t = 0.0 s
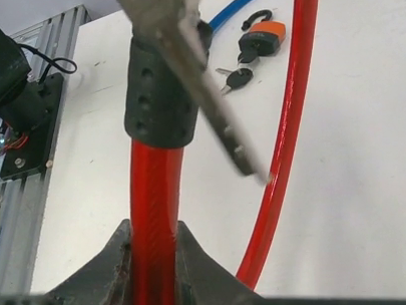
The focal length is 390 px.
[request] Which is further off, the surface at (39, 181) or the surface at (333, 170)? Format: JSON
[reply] {"value": "surface at (39, 181)"}
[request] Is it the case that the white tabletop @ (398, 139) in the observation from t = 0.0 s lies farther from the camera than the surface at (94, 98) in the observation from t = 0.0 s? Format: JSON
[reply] {"value": false}
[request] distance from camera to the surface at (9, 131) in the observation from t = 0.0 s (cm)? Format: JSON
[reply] {"value_cm": 54}
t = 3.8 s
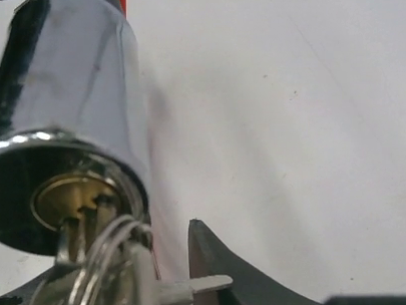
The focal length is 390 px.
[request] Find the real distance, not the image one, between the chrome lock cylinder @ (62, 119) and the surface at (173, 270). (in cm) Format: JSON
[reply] {"value_cm": 18}
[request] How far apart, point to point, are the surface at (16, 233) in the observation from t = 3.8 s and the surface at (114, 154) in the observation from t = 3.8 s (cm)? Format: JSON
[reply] {"value_cm": 3}
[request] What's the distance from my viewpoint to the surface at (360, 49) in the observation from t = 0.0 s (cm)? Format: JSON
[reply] {"value_cm": 45}
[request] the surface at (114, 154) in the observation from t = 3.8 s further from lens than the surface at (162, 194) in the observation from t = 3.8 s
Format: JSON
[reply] {"value": false}
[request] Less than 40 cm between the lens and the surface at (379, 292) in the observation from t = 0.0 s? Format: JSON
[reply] {"value": true}
